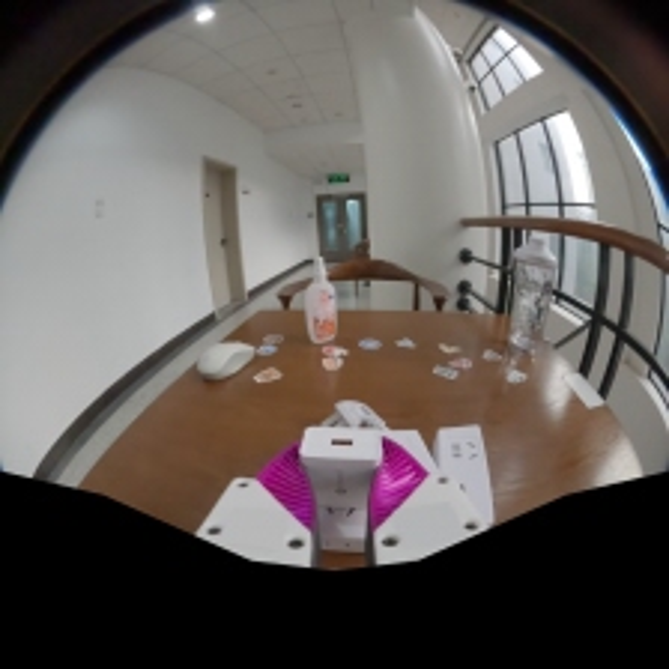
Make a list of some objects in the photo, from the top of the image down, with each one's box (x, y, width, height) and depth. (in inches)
clear plastic bottle: [511, 239, 47, 116], 12.7 in
clear plastic bottle: [305, 257, 32, 86], 17.0 in
wooden chair: [278, 257, 170, 54], 43.1 in
white computer mouse: [197, 340, 57, 39], 14.0 in
small sticker: [254, 367, 30, 15], 14.7 in
white power strip: [433, 424, 63, 102], 7.0 in

